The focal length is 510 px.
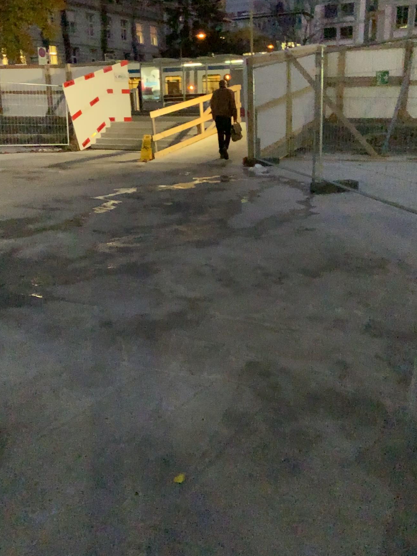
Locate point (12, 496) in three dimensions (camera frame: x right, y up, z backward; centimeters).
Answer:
(-78, -87, -204)

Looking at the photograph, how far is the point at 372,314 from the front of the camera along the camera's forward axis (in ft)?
11.5

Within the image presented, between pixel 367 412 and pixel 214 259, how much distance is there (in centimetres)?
250

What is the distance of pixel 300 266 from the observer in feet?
14.6

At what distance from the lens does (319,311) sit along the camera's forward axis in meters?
3.58

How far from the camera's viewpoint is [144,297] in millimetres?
3914

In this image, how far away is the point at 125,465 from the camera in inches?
86.4

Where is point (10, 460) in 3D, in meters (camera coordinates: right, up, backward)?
(-0.87, -0.80, -2.24)

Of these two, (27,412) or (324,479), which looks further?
(27,412)

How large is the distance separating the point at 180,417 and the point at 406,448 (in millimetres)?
1030

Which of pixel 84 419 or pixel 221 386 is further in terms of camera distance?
pixel 221 386

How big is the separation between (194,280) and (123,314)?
0.80 m

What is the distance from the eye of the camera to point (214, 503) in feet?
6.51

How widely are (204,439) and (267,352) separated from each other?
0.86 metres

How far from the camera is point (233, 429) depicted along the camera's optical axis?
239 centimetres

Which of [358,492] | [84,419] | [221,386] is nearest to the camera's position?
[358,492]

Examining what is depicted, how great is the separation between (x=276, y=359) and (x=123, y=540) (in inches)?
55.5

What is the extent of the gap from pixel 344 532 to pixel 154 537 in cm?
68

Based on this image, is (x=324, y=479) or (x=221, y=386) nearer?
(x=324, y=479)

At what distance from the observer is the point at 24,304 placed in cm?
388

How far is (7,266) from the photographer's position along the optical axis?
4767mm

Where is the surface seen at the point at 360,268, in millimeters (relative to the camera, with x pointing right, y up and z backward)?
(1298, 80, -4338)

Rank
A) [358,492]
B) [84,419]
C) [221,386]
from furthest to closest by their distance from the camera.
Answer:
[221,386]
[84,419]
[358,492]
